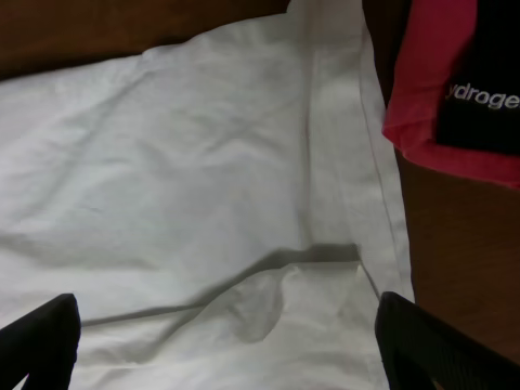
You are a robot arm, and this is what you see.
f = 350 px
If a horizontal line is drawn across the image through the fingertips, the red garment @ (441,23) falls above it.
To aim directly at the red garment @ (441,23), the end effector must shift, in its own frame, up.
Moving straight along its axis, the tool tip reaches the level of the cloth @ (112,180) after 0.168 m.
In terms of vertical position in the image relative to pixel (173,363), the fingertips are further up.
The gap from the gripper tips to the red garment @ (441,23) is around 0.213 m.
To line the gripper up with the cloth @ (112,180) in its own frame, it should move 0.085 m left and 0.028 m down.
